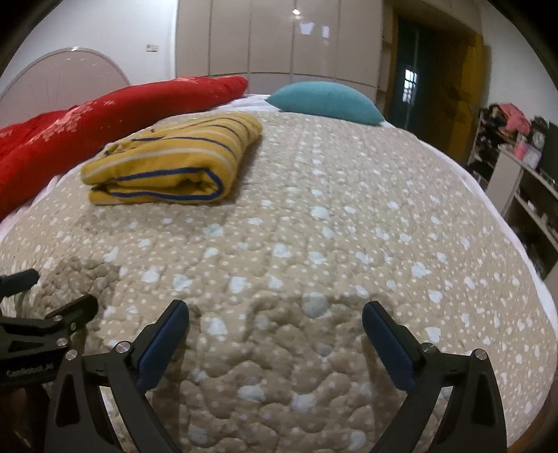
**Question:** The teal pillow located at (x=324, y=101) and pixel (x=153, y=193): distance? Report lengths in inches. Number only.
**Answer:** 26.9

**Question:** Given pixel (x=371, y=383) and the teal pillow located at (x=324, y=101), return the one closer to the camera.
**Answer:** pixel (x=371, y=383)

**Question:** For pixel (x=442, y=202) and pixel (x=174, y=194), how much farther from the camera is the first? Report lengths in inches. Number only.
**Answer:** 1.5

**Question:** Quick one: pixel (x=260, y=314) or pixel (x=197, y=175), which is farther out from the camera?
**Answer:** pixel (x=197, y=175)

